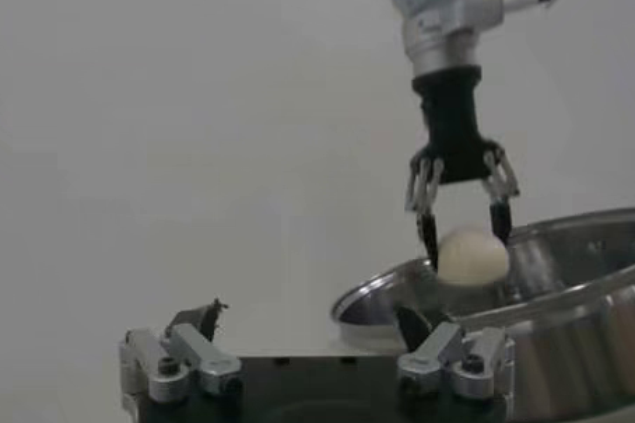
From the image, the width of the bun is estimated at 6 centimetres.
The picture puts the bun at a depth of 43 centimetres.
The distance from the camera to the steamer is 27 centimetres.
